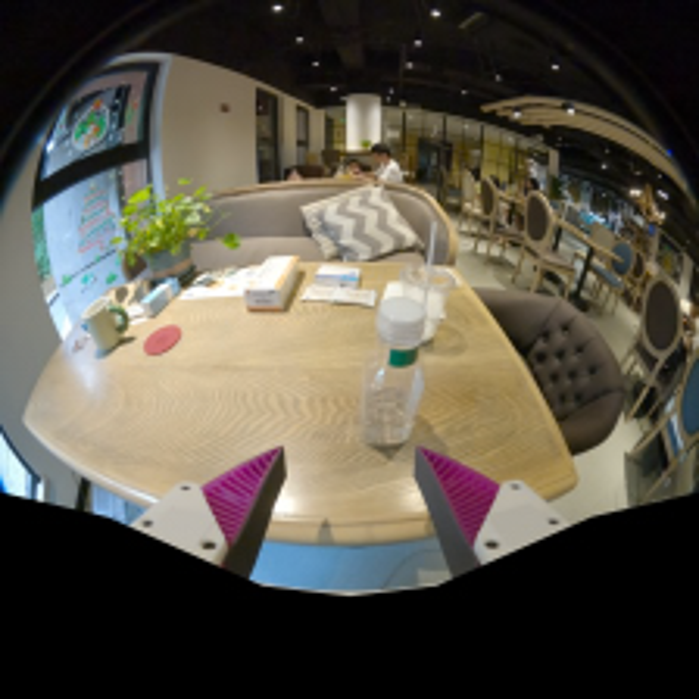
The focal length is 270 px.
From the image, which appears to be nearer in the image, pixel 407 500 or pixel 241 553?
pixel 241 553

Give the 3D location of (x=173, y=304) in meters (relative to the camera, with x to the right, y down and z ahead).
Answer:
(-0.417, -0.105, 0.540)

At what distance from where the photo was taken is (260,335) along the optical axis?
44.9 centimetres

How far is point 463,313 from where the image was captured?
0.520m

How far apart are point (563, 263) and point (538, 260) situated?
28.1 centimetres

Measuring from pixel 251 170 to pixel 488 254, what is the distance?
308.4 cm

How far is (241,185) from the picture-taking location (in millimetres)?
2623

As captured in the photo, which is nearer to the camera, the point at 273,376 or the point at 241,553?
the point at 241,553

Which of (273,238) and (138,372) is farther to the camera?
(273,238)

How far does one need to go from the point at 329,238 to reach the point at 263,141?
3376 mm

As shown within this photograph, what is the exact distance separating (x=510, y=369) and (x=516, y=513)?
0.378 metres

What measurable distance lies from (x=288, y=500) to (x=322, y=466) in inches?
2.15

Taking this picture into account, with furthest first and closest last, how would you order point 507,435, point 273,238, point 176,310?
point 273,238 → point 176,310 → point 507,435

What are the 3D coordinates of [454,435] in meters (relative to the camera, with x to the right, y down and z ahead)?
(0.127, 0.106, 0.306)

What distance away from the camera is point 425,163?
484.0cm

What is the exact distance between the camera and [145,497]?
0.212 meters

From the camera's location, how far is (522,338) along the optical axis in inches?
30.66

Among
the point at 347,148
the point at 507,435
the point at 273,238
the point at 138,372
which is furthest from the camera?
the point at 347,148

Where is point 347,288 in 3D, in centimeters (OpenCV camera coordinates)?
(-0.4, -12.7, 57.0)

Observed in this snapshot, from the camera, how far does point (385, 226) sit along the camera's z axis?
47.86 inches

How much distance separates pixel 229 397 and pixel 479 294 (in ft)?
2.508

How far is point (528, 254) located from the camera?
200.2cm

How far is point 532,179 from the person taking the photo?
9.021 feet
